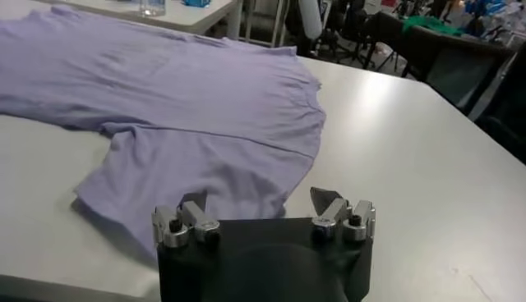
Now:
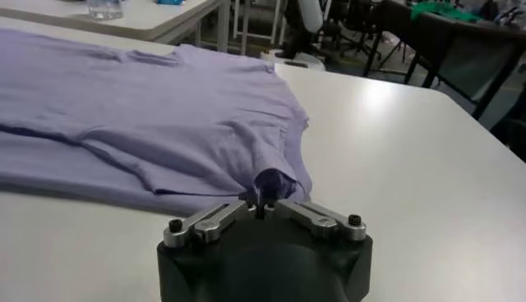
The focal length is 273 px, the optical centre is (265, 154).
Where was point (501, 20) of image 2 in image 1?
[487, 37]
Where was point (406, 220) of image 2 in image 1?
[394, 148]
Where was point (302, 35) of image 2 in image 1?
[301, 42]
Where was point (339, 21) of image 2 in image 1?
[335, 31]
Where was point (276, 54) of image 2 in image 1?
hidden
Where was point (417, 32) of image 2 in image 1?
[408, 43]
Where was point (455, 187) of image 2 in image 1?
[427, 136]
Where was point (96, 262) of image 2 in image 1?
[218, 146]
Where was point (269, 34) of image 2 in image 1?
[270, 40]
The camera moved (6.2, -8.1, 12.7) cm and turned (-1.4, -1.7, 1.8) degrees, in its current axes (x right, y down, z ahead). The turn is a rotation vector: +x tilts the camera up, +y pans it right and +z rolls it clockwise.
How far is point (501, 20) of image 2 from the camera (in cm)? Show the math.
Same point in image 1: (487, 37)
Lens distortion: small
With the camera's turn undone = (487, 37) rotated by (1.4, 1.7, -1.8) degrees = (499, 19)
Shift in x = 499 - 501 = -2 px, too small to triangulate
Estimated depth ≈ 530.7 cm
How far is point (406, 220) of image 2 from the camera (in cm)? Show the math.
Same point in image 1: (394, 148)
Lens distortion: small
With the camera's turn undone = (394, 148) rotated by (1.4, 1.7, -1.8) degrees = (404, 137)
Shift in y = 137 - 220 = -83 px
Pixels from centre = 137 - 154 = -17 px
Depth = (focal length · move down - pixels from centre · move ahead) / shift = (273 · (-8.1) - (-17) · 12.7) / (-83) = (-2211.3 - (-215.9)) / (-83) = -1995.4 / (-83) = 24.0 cm
